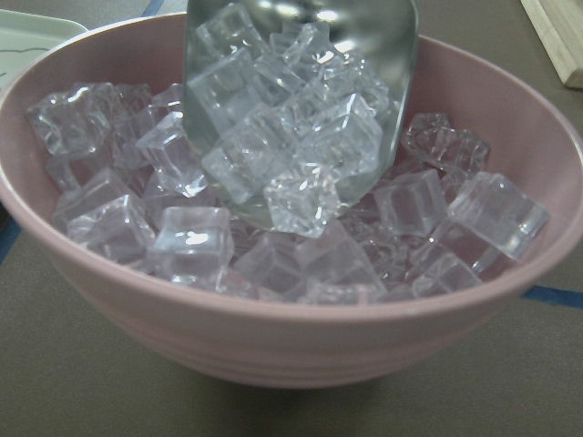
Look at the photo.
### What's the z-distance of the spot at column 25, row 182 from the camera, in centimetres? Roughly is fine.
Roughly 14 centimetres from the viewpoint.

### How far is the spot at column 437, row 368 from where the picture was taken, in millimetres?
Approximately 207 millimetres.

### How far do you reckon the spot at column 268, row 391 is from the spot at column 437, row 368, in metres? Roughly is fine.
The distance is about 0.08 metres.

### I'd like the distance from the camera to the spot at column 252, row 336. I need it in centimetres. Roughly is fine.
Its depth is about 10 centimetres.

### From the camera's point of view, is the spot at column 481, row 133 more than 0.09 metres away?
yes

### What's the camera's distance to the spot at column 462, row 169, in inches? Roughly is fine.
I'd estimate 8 inches.

